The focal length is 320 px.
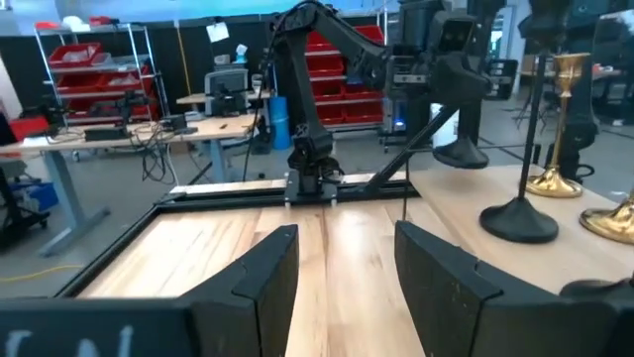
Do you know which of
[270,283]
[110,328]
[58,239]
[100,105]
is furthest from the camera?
[100,105]

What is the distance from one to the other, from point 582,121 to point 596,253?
603 mm

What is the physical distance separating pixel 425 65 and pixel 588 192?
25.7 centimetres

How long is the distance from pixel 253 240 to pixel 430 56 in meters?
0.44

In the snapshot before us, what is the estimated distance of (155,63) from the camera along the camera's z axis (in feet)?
14.82

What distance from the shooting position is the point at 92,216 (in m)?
2.79

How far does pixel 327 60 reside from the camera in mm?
4565

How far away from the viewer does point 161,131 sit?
6.918 feet

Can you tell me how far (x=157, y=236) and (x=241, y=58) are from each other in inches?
169.24

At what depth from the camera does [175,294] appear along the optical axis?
1.592 feet

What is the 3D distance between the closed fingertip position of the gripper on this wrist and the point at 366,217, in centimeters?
58.3

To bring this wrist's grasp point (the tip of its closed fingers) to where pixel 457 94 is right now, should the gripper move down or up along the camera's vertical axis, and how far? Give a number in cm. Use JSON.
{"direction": "up", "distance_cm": 12.7}

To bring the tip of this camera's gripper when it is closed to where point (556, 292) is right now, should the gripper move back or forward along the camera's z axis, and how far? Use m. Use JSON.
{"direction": "forward", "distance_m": 0.124}

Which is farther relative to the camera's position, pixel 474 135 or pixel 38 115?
pixel 38 115

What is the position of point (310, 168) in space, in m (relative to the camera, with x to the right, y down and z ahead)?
(-0.021, -0.031, 0.741)

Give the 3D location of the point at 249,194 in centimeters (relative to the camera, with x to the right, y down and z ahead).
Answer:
(-17.8, 3.4, 81.0)

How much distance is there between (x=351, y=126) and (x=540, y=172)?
14.634 feet

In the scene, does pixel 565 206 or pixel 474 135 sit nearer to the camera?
pixel 565 206

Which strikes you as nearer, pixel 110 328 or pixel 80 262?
pixel 110 328

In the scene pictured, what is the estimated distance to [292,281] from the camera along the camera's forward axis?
0.296 ft

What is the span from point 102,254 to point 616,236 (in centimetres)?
73.1

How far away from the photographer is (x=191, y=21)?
4384 mm

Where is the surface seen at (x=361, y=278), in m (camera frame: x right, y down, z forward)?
(0.064, 0.149, 0.495)

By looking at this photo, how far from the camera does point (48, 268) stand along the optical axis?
2158 millimetres

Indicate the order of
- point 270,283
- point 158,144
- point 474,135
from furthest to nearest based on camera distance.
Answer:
point 158,144
point 474,135
point 270,283

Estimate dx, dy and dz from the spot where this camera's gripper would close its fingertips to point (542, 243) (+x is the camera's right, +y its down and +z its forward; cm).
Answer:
(19.6, 3.8, 18.5)

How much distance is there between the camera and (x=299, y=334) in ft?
1.31
